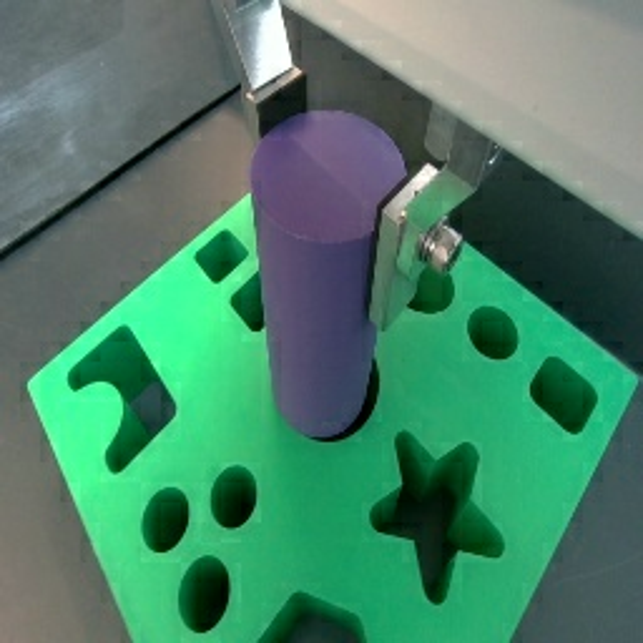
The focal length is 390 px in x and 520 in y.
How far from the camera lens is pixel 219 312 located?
8.99 inches

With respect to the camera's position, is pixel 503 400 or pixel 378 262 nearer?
pixel 378 262

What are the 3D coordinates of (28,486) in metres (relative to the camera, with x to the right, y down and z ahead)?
(-0.178, 0.077, 0.242)

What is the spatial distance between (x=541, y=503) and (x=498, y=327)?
3.10 inches

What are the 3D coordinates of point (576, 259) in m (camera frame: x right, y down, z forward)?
(0.171, -0.030, 0.253)

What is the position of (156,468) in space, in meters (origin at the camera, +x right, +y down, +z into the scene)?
(-0.076, 0.053, 0.189)

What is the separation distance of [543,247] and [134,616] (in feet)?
0.935

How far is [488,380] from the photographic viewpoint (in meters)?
0.199

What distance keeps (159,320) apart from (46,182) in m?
0.206

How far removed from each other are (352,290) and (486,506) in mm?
104

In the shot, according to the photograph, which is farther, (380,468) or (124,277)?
(124,277)

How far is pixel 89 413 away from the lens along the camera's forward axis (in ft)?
0.671

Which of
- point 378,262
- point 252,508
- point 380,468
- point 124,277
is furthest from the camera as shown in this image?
point 124,277

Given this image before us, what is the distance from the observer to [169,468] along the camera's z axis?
0.189 meters

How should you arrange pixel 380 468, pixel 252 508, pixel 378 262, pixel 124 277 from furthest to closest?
pixel 124 277 → pixel 252 508 → pixel 380 468 → pixel 378 262

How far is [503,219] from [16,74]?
410 millimetres

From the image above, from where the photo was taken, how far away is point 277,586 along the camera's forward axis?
163mm

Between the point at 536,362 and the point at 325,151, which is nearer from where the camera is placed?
the point at 325,151

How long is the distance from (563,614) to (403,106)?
33.1cm

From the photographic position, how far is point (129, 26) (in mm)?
373

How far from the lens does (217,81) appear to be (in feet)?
1.346

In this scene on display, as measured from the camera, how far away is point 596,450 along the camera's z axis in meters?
0.180

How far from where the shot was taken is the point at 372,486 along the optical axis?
17.9 centimetres
